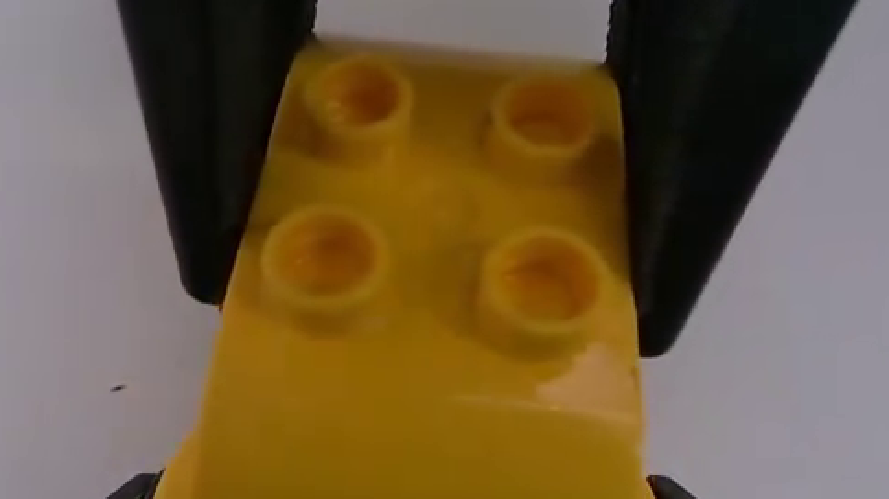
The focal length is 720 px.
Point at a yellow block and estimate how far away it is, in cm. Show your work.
Pixel: (416, 481)
Edges: (222, 323), (636, 380)
Size in pixels = sqrt((636 - 222)^2 + (380 - 323)^2) = 418 px
Physical size ≈ 3.3 cm
Depth = focal length * physical size / size in pixels = 720 * 3.3 / 418 = 5.7 cm
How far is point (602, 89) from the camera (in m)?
0.066
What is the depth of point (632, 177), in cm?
5.9
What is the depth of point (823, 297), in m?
0.125
